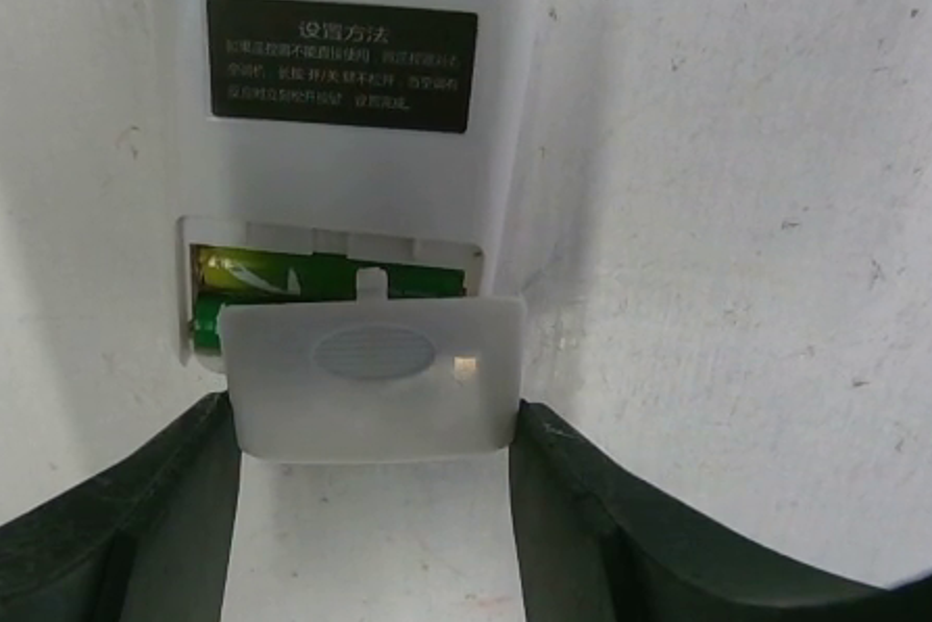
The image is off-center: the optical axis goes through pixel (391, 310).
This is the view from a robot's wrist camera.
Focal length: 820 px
Where in 3D space is the green battery, relative to the camera? Use the camera axes x right, y down, z forward and give the answer in cm. (-2.2, -0.6, 13.3)
